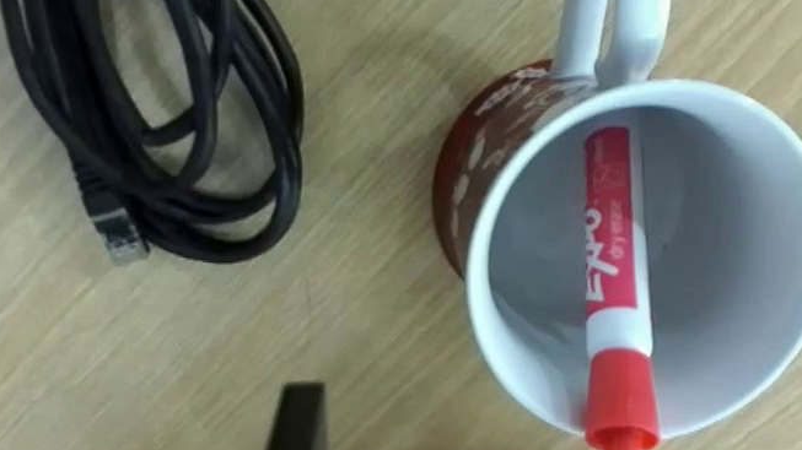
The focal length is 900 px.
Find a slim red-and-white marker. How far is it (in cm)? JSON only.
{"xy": [620, 397], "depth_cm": 21.2}
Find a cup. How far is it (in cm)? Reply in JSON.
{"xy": [741, 236], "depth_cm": 26.1}
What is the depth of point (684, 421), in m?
0.240
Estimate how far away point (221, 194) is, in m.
0.295
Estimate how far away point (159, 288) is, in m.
0.304
